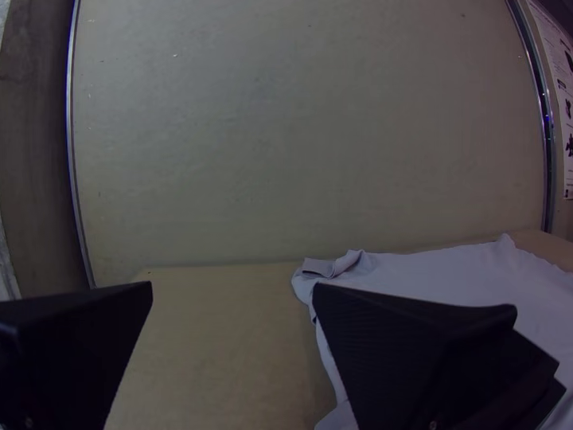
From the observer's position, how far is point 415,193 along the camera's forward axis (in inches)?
23.94

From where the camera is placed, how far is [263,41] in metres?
0.505

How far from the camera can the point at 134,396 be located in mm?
202

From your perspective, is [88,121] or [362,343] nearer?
[362,343]

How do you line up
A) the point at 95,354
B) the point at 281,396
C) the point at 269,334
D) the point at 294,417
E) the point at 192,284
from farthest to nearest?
the point at 192,284
the point at 269,334
the point at 281,396
the point at 294,417
the point at 95,354

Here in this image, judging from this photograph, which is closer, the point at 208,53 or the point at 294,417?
the point at 294,417

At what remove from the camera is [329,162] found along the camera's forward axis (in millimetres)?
572

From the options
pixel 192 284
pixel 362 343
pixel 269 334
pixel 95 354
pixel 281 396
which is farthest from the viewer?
pixel 192 284

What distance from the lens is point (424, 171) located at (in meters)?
0.601

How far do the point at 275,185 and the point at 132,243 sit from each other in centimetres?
34.7

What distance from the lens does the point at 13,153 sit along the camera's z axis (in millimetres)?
327

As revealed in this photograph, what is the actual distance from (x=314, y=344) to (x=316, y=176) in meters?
0.356

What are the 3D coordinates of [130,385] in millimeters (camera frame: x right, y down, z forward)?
(-154, 184, 215)

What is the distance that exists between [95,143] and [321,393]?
0.626 m

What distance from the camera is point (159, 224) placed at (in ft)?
1.809

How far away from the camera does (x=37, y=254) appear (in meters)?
0.400

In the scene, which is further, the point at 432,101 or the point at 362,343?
the point at 432,101

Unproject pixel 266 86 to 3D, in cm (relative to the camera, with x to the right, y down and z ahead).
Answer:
(-3.3, -26.6, 52.6)

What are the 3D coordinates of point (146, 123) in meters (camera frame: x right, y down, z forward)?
(-0.286, -0.196, 0.503)

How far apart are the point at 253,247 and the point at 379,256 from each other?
271 mm

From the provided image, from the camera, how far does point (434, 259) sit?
519 millimetres

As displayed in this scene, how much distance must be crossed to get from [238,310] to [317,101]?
1.423 feet

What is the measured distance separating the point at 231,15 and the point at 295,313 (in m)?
0.601
